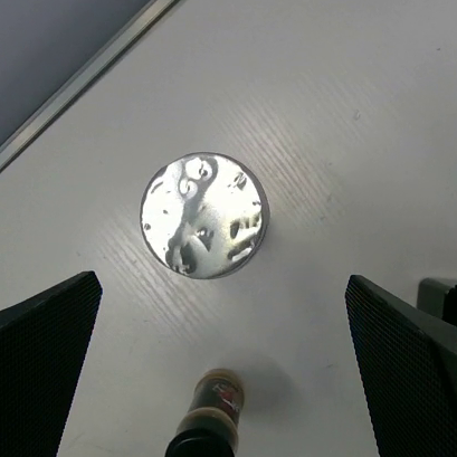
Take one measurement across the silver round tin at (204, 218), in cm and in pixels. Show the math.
Physical span: about 5.6 cm
Opposite edges: (204, 153), (204, 278)
Span in the image = 278 - 153 = 125 px
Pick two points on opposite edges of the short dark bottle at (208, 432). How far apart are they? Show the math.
Physical span: about 3.5 cm
Opposite edges: (178, 429), (236, 436)
Span in the image = sqrt((236 - 178)^2 + (436 - 429)^2) = 58 px
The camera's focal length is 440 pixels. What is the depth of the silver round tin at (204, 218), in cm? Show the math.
Depth = focal length * physical span / span in the image = 440 * 5.6 / 125 = 19.7 cm
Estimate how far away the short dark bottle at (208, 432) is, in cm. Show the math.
Depth = focal length * physical span / span in the image = 440 * 3.5 / 58 = 26.6 cm
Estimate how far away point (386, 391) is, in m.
0.109
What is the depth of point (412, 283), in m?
0.332
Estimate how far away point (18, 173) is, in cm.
35.5
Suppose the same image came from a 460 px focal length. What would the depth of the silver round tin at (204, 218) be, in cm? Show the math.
Depth = focal length * physical span / span in the image = 460 * 5.6 / 125 = 20.6 cm
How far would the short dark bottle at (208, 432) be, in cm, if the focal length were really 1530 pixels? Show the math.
Depth = focal length * physical span / span in the image = 1530 * 3.5 / 58 = 92.3 cm
